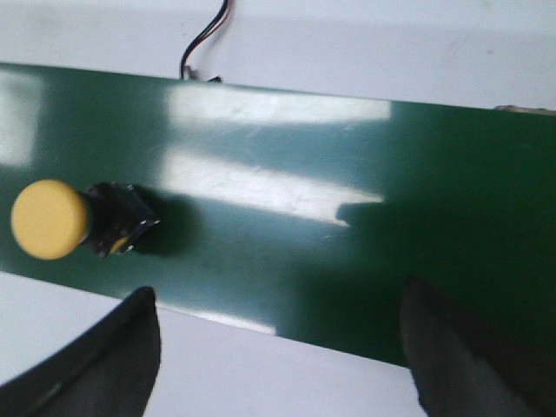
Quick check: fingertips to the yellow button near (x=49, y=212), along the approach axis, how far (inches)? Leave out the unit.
3.2
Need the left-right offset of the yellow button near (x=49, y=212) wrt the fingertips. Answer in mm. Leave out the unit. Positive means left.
106
